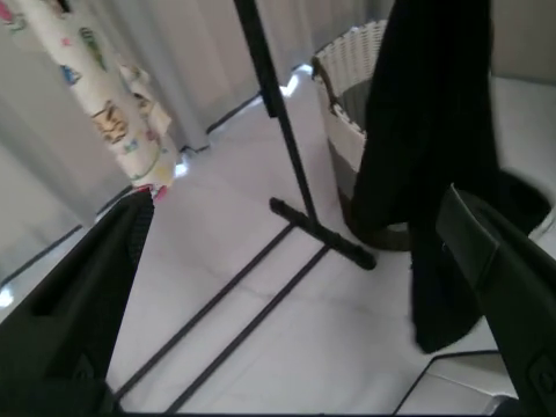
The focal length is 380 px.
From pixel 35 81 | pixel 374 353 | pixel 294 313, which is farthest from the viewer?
pixel 35 81

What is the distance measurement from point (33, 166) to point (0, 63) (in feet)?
1.063

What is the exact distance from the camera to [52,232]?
53.46 inches

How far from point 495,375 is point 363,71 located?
79.9 cm

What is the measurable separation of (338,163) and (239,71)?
0.922m

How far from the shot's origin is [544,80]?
4.277 feet

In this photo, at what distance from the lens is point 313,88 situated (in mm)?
1669

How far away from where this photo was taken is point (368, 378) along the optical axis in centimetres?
83.4

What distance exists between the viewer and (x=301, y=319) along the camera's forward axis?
96.1 centimetres

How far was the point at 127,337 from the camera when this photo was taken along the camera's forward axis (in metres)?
1.040

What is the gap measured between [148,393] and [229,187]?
712 millimetres

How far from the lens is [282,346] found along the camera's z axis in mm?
923

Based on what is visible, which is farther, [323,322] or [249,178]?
[249,178]

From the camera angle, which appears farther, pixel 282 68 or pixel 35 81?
pixel 282 68

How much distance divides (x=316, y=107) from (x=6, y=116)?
1097mm

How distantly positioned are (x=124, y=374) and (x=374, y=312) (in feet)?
2.177

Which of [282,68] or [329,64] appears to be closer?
[329,64]

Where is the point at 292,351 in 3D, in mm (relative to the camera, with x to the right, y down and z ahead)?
(35, 345, 909)

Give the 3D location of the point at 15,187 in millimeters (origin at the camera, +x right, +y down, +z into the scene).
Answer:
(-870, -71, 1214)

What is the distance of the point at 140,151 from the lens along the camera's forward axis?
45.7cm

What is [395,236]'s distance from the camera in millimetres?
959

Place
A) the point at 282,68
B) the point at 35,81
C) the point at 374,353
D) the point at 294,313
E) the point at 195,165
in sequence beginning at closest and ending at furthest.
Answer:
the point at 374,353 < the point at 294,313 < the point at 35,81 < the point at 195,165 < the point at 282,68

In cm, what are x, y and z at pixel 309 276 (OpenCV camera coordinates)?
(8.7, 18.5, 103.9)
